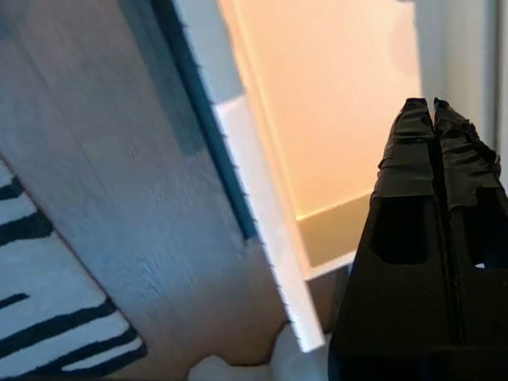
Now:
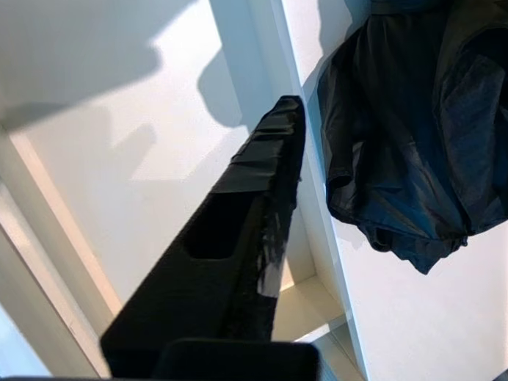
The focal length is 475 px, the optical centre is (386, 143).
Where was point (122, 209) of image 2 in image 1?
[299, 72]
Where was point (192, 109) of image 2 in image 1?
out of view
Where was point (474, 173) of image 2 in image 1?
out of view
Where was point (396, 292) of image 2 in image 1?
out of view
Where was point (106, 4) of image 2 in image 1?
out of view
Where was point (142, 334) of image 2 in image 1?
on the gripper
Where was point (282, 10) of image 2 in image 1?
out of view
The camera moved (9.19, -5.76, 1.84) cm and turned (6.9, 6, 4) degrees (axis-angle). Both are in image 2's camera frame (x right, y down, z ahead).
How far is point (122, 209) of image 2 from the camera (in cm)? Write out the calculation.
In image 1: (299, 72)
Lens distortion: small
Without the rotation = (299, 72) rotated by (-6.9, -6, -4) degrees = (245, 137)
Disparity in x = 245 - 122 = 123 px
Pixels from centre = 245 - 386 = -141 px
Depth = (focal length * move right - pixels from centre * move ahead) / disparity = (475 * 9.19 - (-141) * 1.84) / 123 = (4365.25 - (-259.44)) / 123 = 4624.69 / 123 = 37.6 cm
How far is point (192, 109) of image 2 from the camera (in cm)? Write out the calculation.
In image 1: out of view, so can't triangulate
Estimated depth: about 37.0 cm
